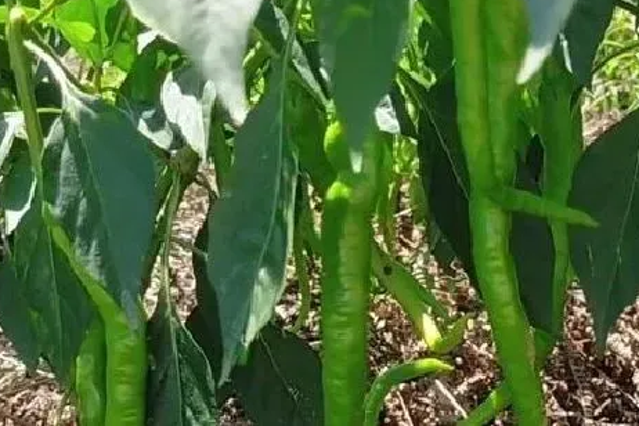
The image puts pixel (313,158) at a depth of 891 millimetres.
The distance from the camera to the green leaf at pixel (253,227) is 782 millimetres.
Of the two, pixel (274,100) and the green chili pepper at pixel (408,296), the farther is the green chili pepper at pixel (408,296).
